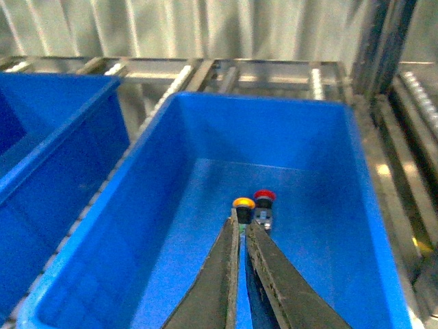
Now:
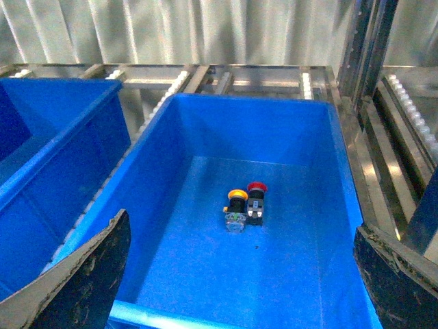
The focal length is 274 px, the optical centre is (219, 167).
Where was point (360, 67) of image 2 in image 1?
[375, 63]
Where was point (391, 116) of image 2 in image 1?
[407, 116]
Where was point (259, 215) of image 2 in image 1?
[266, 227]
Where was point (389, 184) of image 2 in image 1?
[407, 192]
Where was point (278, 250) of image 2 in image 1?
hidden
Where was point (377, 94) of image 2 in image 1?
[392, 92]
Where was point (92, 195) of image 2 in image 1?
[88, 200]
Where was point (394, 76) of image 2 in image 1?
[411, 73]
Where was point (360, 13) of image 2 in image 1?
[377, 6]
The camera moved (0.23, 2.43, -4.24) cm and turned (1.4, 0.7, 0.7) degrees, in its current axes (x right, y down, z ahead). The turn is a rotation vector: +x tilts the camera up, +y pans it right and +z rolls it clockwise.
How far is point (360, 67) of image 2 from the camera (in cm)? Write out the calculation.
Match in image 1: (375, 63)
Lens distortion: small
Without the rotation = (375, 63) rotated by (-1.4, -0.7, -0.7) degrees = (368, 69)
Parallax in x = 368 - 360 = 8 px, too small to triangulate
Estimated depth ≈ 87.8 cm
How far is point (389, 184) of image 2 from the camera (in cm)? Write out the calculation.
Match in image 1: (407, 192)
Lens distortion: small
Without the rotation = (407, 192) rotated by (-1.4, -0.7, -0.7) degrees = (403, 196)
Parallax in x = 403 - 389 = 14 px
Pixels from centre = 403 - 219 = 184 px
Depth = (focal length × move right - pixels from centre × move ahead) / parallax = (274 × 0.23 - 184 × (-4.24)) / 14 = (63.02 - (-780.16)) / 14 = 843.18 / 14 = 60.2 cm
